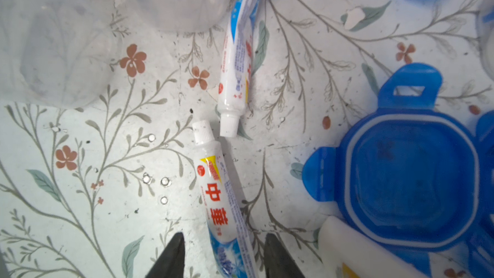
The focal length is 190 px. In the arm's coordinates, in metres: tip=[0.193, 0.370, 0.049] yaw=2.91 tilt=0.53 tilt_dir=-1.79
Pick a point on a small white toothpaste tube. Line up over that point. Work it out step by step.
Small white toothpaste tube: pixel (219, 200)
Where the gripper would land: (225, 231)
Error right in the picture ≈ -0.004 m
Error up in the picture ≈ 0.018 m
Picture right, in the arm's axes = (cos(yaw), sin(yaw)) = (cos(2.91), sin(2.91)) = (-0.973, 0.230)
Picture up, in the arm's axes = (-sin(yaw), cos(yaw)) = (-0.230, -0.973)
Move = error right × picture right + error up × picture up = -0.004 × (-0.973, 0.230) + 0.018 × (-0.230, -0.973) = (0.000, -0.018) m
Goal = tip + move = (0.193, 0.370) + (0.000, -0.018) = (0.193, 0.352) m
Length of the move = √(0.000² + (-0.018)²) = 0.018 m
Lined up before moving (within 0.02 m)? 0.018 < 0.02, so yes
